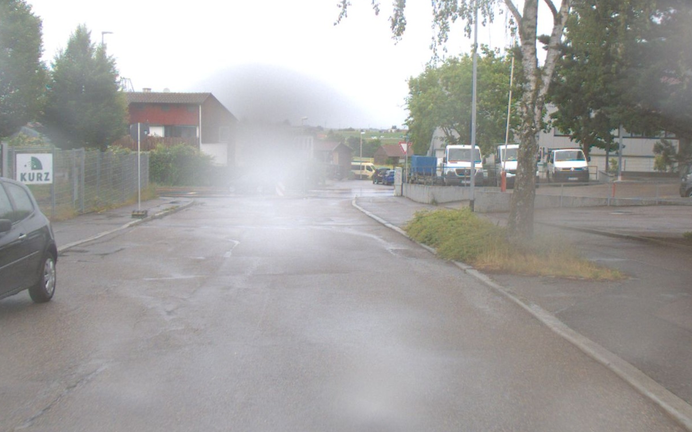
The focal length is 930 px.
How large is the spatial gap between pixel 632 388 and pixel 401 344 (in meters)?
2.37

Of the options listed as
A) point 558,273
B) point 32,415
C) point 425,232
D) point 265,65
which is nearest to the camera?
point 32,415

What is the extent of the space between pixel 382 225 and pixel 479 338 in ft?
58.8

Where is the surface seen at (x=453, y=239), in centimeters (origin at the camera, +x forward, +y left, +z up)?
(1788, -209, -44)

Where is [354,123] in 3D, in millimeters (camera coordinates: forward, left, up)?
(56733, -501, 5441)

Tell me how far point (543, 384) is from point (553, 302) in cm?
415

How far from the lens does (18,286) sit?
1022cm

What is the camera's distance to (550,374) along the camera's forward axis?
285 inches

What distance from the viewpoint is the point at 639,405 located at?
6317 millimetres

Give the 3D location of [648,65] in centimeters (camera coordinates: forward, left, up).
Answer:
(1618, -538, 254)

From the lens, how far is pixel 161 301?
1137 centimetres

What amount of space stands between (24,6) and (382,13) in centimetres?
2123

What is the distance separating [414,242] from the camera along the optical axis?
805 inches

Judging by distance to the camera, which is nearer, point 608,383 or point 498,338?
point 608,383

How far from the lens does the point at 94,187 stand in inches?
1318

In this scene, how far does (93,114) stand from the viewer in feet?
145

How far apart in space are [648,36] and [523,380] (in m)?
10.5

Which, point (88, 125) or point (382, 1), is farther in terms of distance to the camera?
point (88, 125)

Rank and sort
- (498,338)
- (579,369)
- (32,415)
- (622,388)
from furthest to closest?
(498,338) > (579,369) > (622,388) > (32,415)

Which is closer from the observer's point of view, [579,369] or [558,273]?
[579,369]

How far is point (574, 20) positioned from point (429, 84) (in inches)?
1726

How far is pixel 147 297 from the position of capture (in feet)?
38.5

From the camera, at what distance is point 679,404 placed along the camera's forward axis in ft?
20.2
